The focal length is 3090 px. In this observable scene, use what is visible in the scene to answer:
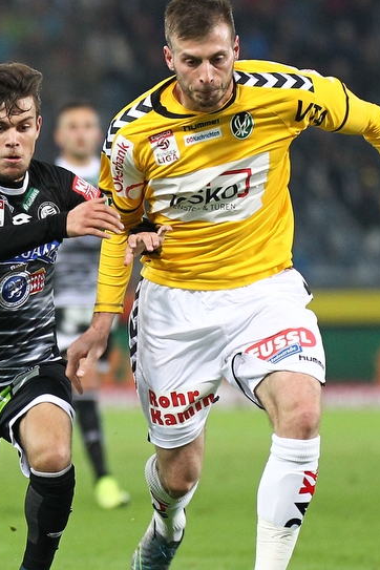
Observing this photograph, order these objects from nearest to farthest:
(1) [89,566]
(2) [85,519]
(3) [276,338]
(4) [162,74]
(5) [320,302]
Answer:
(3) [276,338]
(1) [89,566]
(2) [85,519]
(5) [320,302]
(4) [162,74]

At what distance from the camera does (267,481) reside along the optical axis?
1088cm

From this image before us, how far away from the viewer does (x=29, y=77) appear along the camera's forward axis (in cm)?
1071

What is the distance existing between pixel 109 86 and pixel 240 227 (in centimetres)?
3505

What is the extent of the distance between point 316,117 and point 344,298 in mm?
28620

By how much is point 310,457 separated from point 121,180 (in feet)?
5.11

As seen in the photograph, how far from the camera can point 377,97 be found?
48.0m

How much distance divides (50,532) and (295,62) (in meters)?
37.2

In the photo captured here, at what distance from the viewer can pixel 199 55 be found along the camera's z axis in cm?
1117

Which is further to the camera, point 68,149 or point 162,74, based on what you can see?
point 162,74

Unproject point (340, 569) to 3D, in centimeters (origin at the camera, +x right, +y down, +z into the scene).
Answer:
(76, 143, 1549)

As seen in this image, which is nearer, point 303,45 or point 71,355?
point 71,355

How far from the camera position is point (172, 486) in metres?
12.5

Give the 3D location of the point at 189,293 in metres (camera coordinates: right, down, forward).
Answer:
(0.00, 0.03, 12.04)

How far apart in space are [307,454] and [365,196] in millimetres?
34024

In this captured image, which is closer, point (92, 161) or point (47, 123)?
point (92, 161)

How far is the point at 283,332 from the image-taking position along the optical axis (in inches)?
447

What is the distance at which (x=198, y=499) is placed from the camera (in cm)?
2185

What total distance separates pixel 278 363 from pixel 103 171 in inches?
52.4

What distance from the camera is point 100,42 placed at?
47451mm

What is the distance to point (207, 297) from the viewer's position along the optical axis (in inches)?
470

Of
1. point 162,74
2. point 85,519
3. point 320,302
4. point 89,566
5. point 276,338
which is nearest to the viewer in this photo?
point 276,338

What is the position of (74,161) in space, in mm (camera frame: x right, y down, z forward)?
(-801, -856, 21329)
